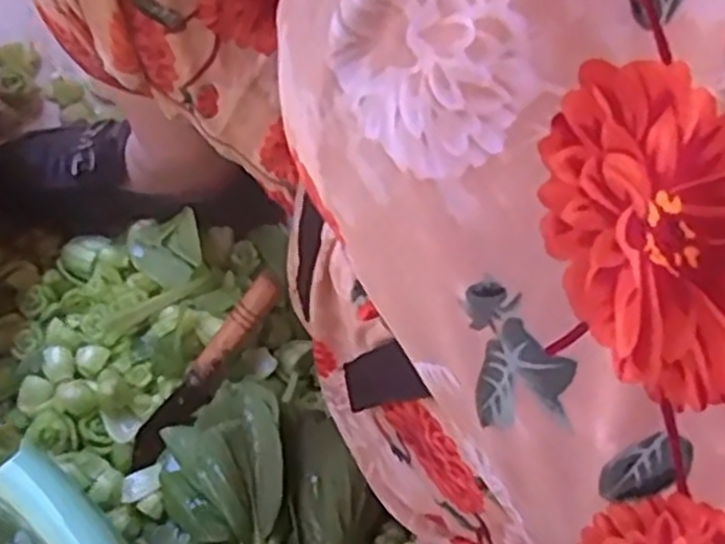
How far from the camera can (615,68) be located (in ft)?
0.591

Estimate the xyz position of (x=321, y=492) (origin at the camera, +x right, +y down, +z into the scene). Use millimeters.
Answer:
(-29, 157, 579)

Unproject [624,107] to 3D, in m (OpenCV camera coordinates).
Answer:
(0.059, -0.037, 0.181)

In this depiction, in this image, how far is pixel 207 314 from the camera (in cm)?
68.4

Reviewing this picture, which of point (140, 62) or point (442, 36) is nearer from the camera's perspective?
point (442, 36)

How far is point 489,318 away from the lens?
214mm

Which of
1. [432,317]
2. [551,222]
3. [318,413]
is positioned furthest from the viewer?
[318,413]

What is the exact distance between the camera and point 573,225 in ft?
0.640

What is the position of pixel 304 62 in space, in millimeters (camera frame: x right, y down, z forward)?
(-17, -63, 243)

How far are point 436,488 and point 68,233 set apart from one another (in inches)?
20.95

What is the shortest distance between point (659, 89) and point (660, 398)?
0.232 ft

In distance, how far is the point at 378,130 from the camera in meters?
0.222

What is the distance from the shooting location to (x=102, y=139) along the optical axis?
27.82 inches

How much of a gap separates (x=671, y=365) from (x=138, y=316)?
1.820 ft

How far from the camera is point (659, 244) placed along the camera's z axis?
0.580ft

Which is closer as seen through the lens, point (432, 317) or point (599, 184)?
point (599, 184)

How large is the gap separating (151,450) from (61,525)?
0.086 metres

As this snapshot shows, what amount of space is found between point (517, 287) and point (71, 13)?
292mm

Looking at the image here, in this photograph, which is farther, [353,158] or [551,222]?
[353,158]

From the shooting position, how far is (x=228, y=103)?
412 mm

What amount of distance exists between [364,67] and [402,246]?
50mm

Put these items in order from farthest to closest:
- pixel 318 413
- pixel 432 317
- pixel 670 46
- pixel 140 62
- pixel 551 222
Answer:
pixel 318 413 → pixel 140 62 → pixel 432 317 → pixel 551 222 → pixel 670 46

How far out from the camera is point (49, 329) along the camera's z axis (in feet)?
2.271
